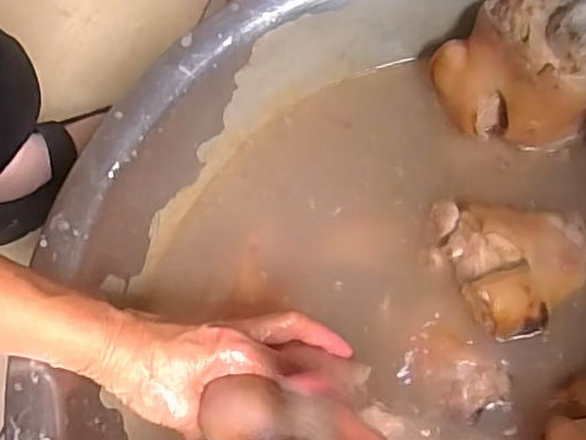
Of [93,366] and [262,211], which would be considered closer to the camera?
[93,366]

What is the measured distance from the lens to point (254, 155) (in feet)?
1.521

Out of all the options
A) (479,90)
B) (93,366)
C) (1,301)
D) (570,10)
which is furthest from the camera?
(479,90)

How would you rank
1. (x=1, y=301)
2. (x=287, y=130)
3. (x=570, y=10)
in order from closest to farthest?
(x=1, y=301)
(x=570, y=10)
(x=287, y=130)

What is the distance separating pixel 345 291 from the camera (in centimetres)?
42.3

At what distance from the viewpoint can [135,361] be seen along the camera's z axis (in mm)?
323

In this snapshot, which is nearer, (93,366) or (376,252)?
(93,366)

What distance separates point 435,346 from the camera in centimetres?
40.3

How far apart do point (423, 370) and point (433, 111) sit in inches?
7.46

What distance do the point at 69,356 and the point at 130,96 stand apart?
0.536 feet

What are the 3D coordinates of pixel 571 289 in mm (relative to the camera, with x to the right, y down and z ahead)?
(183, 46, 406)

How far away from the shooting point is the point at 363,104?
1.527 ft

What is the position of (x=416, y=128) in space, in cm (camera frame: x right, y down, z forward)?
(9.2, -6.8, 45.9)

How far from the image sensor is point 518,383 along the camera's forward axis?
0.395 metres

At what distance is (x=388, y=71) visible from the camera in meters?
0.473

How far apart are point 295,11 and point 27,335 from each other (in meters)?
0.258

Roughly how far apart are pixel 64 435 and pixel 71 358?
5.5cm

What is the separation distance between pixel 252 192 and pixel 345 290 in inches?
3.94

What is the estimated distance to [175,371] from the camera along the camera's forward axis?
12.97 inches

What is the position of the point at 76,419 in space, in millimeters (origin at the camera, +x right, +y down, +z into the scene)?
(-123, 113, 354)

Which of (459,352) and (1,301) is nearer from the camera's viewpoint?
(1,301)

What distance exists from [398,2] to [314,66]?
0.234 feet

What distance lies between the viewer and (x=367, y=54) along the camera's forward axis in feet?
1.483
